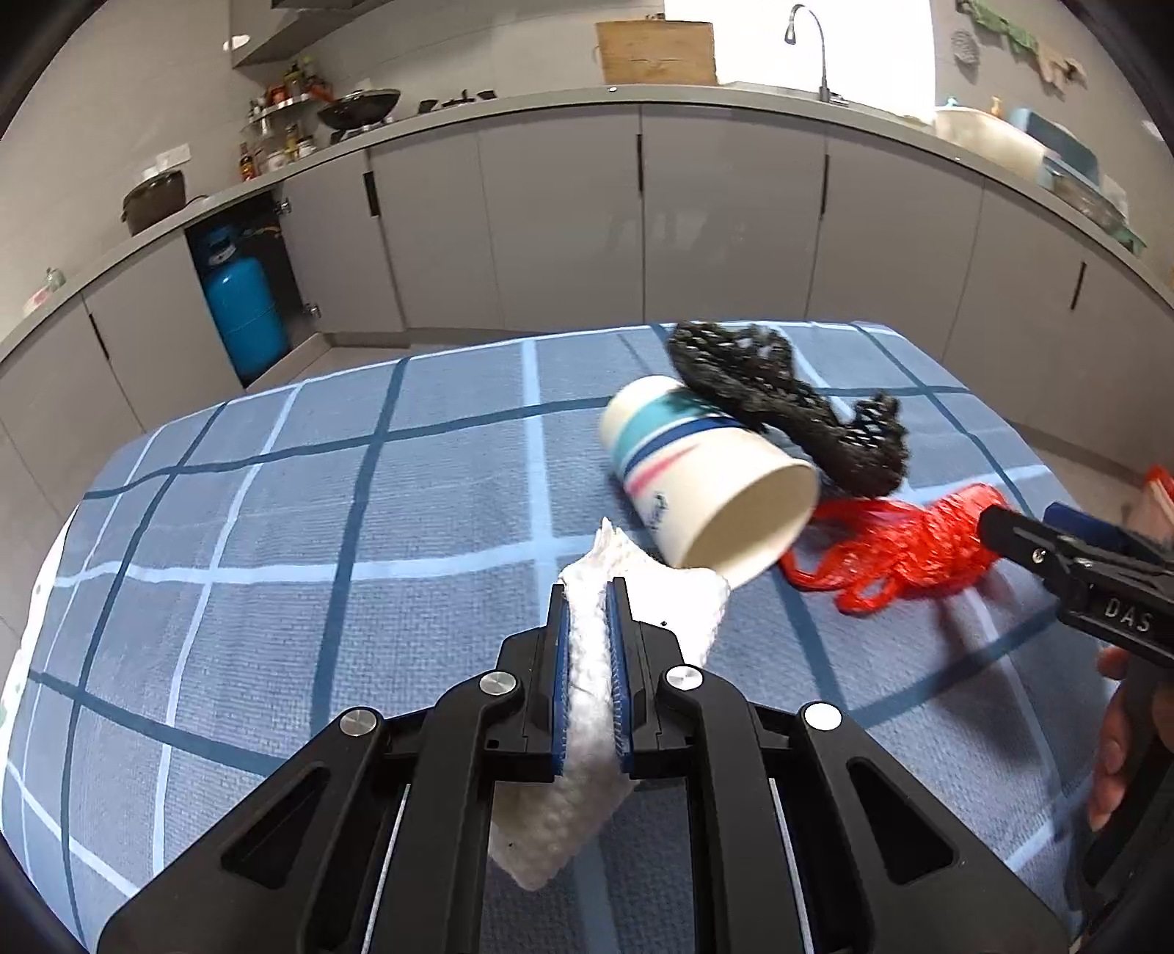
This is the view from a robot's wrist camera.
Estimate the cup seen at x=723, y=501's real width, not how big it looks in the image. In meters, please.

0.057 meters

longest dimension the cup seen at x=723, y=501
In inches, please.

4.1 inches

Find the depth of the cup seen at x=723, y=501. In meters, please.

0.144 meters

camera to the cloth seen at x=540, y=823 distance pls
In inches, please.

2.9 inches

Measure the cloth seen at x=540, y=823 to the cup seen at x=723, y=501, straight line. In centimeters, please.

11.0 centimeters

